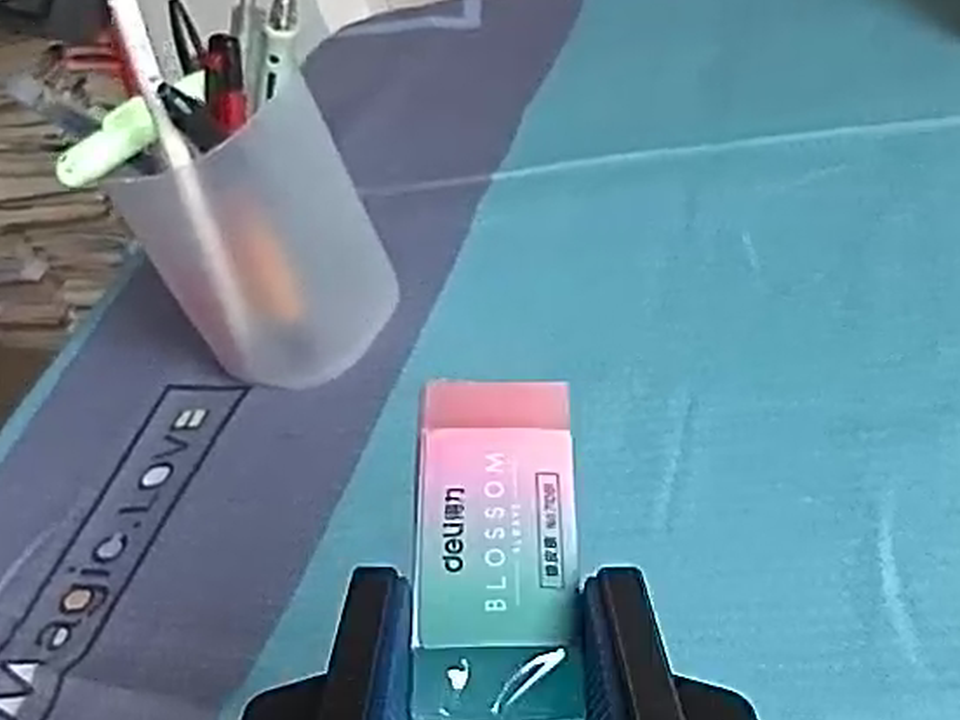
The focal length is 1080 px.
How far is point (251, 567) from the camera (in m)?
0.307
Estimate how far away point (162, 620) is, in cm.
30.0
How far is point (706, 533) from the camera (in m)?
0.262
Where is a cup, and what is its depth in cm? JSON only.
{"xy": [263, 244], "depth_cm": 33.5}
